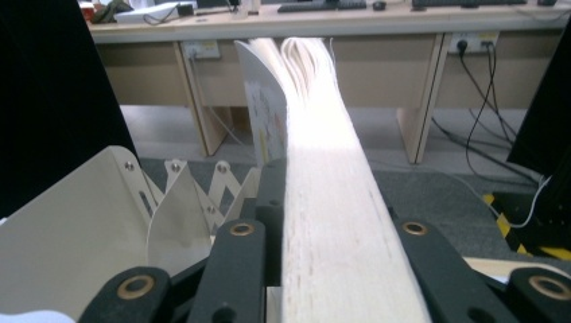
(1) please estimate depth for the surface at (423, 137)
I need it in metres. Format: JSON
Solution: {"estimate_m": 1.51}
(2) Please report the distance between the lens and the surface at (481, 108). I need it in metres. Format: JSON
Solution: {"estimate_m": 1.33}
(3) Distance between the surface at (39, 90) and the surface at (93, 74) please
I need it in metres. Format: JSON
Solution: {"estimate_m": 0.20}
